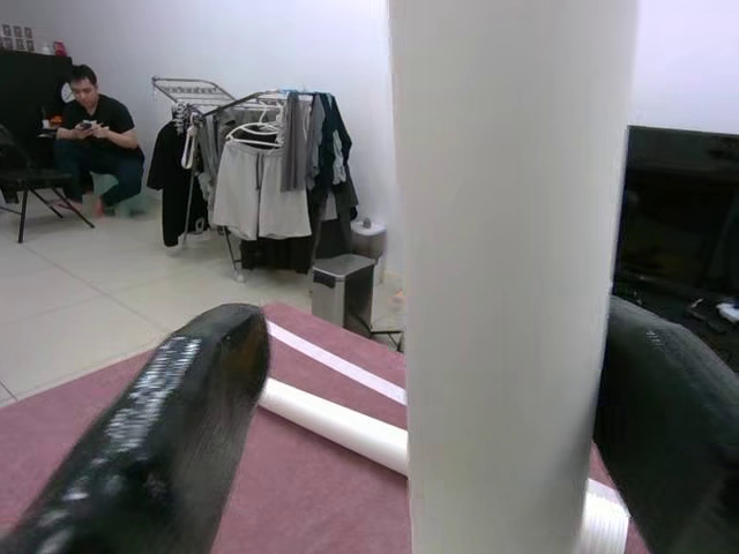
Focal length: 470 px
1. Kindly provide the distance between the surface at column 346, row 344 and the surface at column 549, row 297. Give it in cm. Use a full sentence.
Going straight from the surface at column 346, row 344 to the surface at column 549, row 297 covers 52.7 centimetres.
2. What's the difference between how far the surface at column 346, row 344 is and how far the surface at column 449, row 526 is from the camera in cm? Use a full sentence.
Along the optical axis, the surface at column 346, row 344 is offset behind the surface at column 449, row 526 by 50.1 centimetres.
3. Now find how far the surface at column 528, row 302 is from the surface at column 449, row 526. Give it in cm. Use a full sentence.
The surface at column 449, row 526 and the surface at column 528, row 302 are 4.5 centimetres apart.
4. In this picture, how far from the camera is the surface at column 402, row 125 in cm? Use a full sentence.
The camera depth at the surface at column 402, row 125 is 7.0 centimetres.
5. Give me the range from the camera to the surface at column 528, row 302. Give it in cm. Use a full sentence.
The depth of the surface at column 528, row 302 is 6.8 centimetres.
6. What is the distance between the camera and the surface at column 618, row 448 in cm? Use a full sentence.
The estimated depth of the surface at column 618, row 448 from the camera is 7.5 centimetres.
